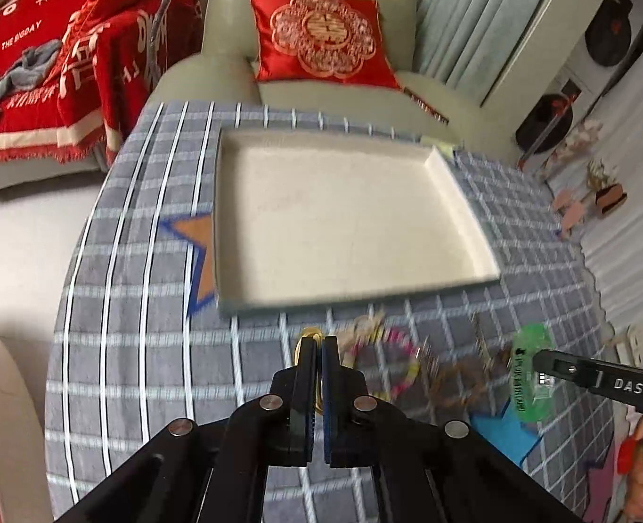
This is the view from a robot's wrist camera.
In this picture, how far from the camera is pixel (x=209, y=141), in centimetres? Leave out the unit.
31.9
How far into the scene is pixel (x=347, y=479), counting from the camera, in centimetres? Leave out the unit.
17.5
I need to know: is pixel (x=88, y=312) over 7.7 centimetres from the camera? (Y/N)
Y
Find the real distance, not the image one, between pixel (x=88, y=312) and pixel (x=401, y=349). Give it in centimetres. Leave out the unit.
27.7
